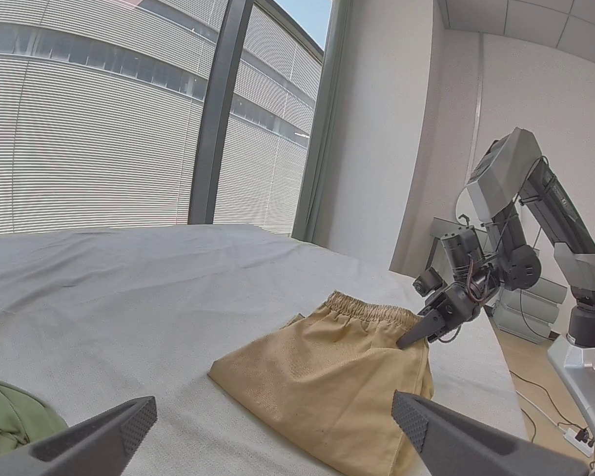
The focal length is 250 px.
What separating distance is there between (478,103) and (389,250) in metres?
1.875

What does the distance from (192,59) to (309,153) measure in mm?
1137

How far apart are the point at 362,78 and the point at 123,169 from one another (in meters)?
1.995

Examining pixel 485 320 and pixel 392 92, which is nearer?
pixel 485 320

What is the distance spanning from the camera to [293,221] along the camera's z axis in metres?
2.234

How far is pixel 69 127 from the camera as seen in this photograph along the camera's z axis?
0.794 meters

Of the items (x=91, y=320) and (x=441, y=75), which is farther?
(x=441, y=75)

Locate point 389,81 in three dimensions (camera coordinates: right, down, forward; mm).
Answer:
(786, -1316, 1938)

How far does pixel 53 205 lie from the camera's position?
0.788 m

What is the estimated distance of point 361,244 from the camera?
2.141 m

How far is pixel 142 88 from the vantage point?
3.442 feet

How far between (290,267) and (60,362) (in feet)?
2.377

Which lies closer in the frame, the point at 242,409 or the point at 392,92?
the point at 242,409

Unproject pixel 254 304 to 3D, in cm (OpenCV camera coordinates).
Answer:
(-9.2, 14.4, 52.8)

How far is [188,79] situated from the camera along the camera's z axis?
1259 mm

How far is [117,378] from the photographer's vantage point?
23.0 cm

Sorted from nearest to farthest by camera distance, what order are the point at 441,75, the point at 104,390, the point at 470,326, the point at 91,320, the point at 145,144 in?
the point at 104,390, the point at 91,320, the point at 470,326, the point at 145,144, the point at 441,75

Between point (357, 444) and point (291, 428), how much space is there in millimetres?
73

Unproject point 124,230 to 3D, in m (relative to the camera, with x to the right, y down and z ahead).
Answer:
(-0.745, -0.053, 0.955)

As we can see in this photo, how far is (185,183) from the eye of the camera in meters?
1.422

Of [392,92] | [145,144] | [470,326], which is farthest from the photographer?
[392,92]

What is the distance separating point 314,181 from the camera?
2141 mm

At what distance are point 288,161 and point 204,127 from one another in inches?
31.89
